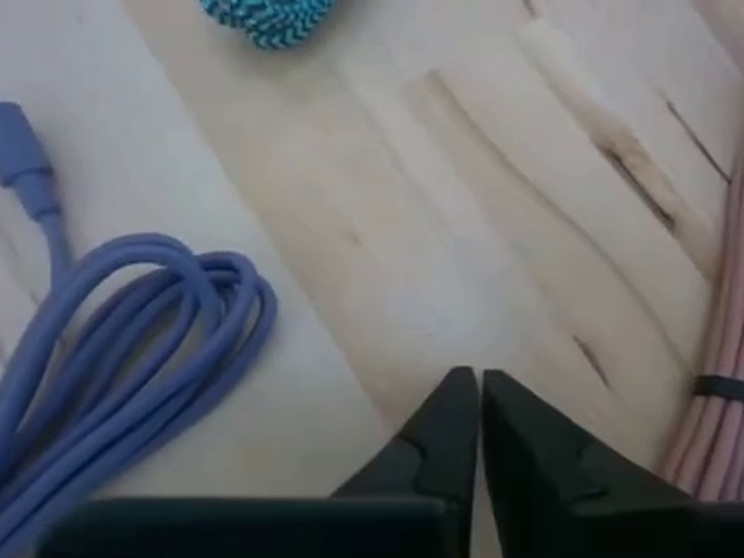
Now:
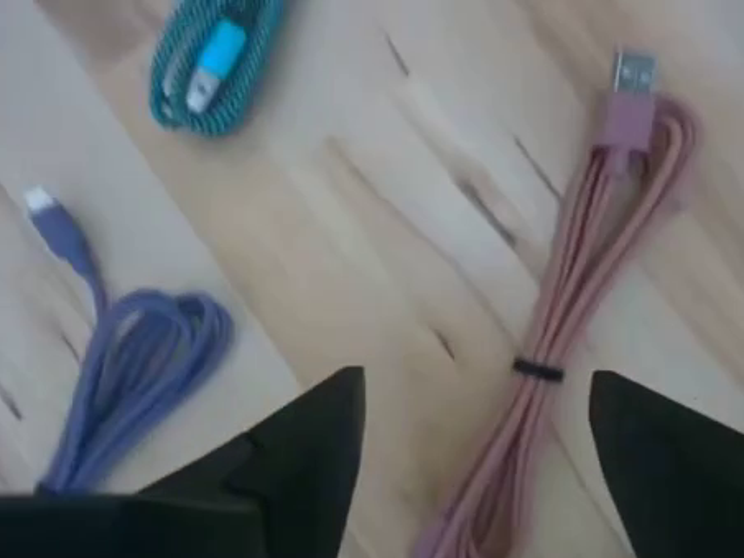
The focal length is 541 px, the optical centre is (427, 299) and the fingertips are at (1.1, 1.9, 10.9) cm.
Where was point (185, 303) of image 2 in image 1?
[209, 266]
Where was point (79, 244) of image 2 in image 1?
[39, 167]
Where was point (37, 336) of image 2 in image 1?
out of view
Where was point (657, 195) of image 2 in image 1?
out of view
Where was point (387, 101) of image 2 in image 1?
[508, 40]
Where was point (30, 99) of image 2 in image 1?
out of view
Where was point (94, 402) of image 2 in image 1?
[17, 429]
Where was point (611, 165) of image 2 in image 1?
out of view
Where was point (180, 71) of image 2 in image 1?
out of view
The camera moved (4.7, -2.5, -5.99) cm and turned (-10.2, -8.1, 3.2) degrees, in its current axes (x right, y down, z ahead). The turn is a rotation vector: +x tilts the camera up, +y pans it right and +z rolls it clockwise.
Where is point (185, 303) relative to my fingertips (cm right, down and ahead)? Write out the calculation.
In image 1: (209, 266)
Lens distortion: small
Without the rotation = (209, 266) rotated by (10.2, 8.1, -3.2) degrees = (286, 181)
Disparity in y = 181 - 303 = -122 px
Pixels from centre = 181 - 299 = -118 px
Depth = (focal length × move down - pixels from centre × move ahead) / disparity = (541 × (-2.5) - (-118) × (-5.99)) / (-122) = (-1352.5 - 706.82) / (-122) = -2059.32 / (-122) = 16.9 cm
Right of the camera = (x - centre x) × depth / focal length = (185 - 427) × 16.9 / 541 = -7.6 cm
Down from the camera = (y - centre y) × depth / focal length = (303 - 299) × 16.9 / 541 = 0.1 cm
Offset = (right, down, depth) - fingertips = (-7.6, 0.1, 16.9) - (1.1, 1.9, 10.9) = (-8.7, -1.8, 6.0) cm
Between the fingers? no
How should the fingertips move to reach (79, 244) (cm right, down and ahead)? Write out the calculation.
In image 1: (39, 167)
Lens distortion: small
Without the rotation = (39, 167) rotated by (10.2, 8.1, -3.2) degrees = (119, 96)
Disparity in y = 96 - 244 = -148 px
Pixels from centre = 96 - 299 = -203 px
Depth = (focal length × move down - pixels from centre × move ahead) / disparity = (541 × (-2.5) - (-203) × (-5.99)) / (-148) = (-1352.5 - 1215.97) / (-148) = -2568.47 / (-148) = 17.4 cm
Right of the camera = (x - centre x) × depth / focal length = (79 - 427) × 17.4 / 541 = -11.2 cm
Down from the camera = (y - centre y) × depth / focal length = (244 - 299) × 17.4 / 541 = -1.8 cm
Offset = (right, down, depth) - fingertips = (-11.2, -1.8, 17.4) - (1.1, 1.9, 10.9) = (-12.3, -3.7, 6.5) cm
Between the fingers? no
